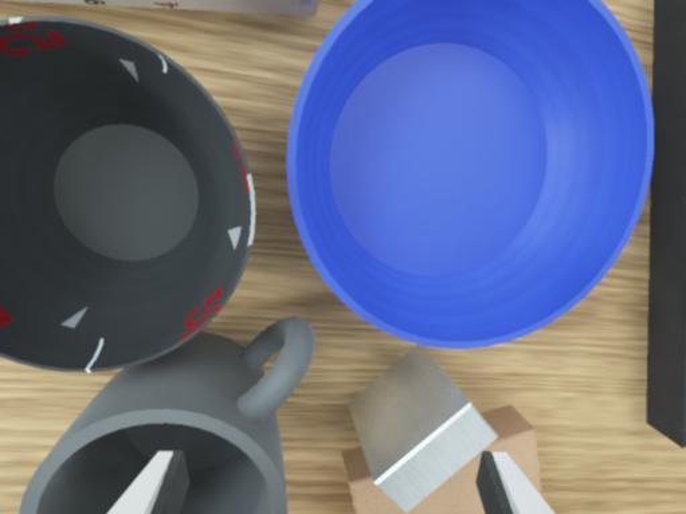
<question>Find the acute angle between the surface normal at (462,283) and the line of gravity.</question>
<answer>53 deg.</answer>
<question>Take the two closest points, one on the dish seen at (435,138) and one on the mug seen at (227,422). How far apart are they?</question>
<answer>0.5 inches.</answer>
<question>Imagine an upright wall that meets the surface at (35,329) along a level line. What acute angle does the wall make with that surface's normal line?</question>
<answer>76 deg.</answer>
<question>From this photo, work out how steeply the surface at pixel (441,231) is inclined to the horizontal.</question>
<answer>0 deg.</answer>
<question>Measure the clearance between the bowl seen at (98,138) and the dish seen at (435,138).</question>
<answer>0.4 inches.</answer>
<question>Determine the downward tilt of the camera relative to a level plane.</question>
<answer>75 deg.</answer>
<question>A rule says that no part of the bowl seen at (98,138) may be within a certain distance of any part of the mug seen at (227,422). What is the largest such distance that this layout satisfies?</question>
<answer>0.2 inches.</answer>
